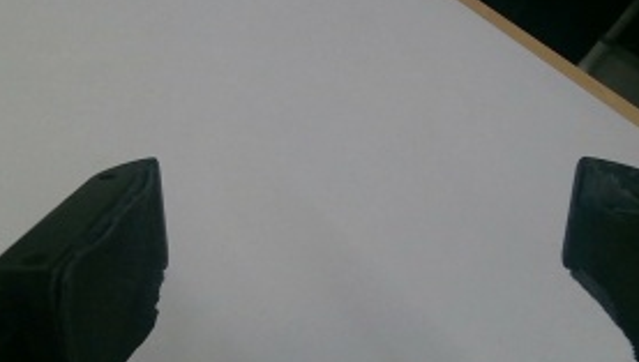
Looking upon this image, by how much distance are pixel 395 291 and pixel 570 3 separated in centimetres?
165.1

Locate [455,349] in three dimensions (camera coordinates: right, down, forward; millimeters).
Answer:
(49, 61, 185)

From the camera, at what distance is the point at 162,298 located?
160mm

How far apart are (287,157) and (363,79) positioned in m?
0.09

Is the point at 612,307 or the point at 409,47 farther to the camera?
the point at 409,47

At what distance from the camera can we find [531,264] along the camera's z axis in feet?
0.75

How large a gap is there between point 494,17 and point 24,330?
527 mm

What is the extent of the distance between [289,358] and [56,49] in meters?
0.17

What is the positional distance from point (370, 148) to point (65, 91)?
0.14 m

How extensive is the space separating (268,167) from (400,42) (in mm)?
173

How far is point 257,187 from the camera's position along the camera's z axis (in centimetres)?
20.5

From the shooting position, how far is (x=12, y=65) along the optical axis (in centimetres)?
20.4

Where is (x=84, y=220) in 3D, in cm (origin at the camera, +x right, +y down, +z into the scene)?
(-3.4, 0.6, 7.3)

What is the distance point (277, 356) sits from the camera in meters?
0.16

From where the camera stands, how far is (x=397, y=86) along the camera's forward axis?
30.0 cm

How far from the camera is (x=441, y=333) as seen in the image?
0.19 meters

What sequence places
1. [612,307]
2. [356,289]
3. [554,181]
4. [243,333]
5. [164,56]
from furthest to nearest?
[554,181] → [164,56] → [356,289] → [243,333] → [612,307]

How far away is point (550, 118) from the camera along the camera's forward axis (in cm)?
33.7

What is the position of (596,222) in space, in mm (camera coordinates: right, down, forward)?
(48, 7, 87)

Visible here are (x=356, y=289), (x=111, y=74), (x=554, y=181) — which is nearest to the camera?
(x=356, y=289)

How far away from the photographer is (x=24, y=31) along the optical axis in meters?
0.22

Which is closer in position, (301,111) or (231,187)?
(231,187)

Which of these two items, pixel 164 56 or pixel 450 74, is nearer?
pixel 164 56
